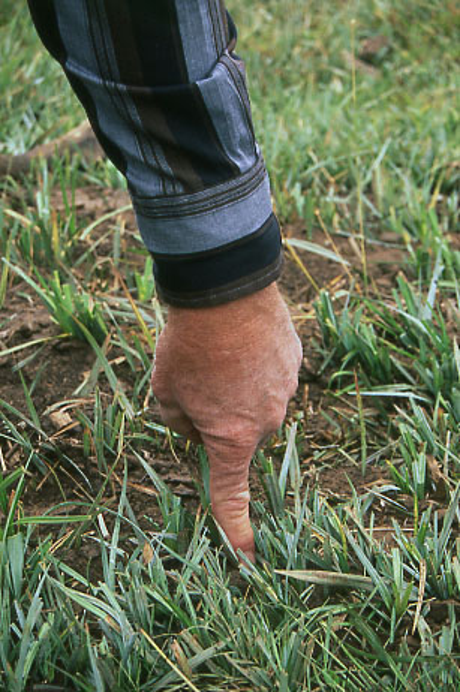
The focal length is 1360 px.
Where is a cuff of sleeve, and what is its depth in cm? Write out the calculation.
Location: (221, 270)
Opposite edges: (158, 291), (280, 250)
Span in the image = √((280 − 158)² + (291 − 250)²) = 129 px
Physical span ≈ 8.8 cm
Depth = focal length × physical span / span in the image = 1360 × 8.8 / 129 = 92.8 cm
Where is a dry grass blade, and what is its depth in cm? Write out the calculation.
Location: (328, 578)
Opposite edges: (274, 571), (373, 586)
Span in the image = √((373 − 274)² + (586 − 571)²) = 100 px
Physical span ≈ 7.5 cm
Depth = focal length × physical span / span in the image = 1360 × 7.5 / 100 = 102.0 cm
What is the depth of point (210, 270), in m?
0.917
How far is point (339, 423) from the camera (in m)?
1.265
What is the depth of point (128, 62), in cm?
86.9
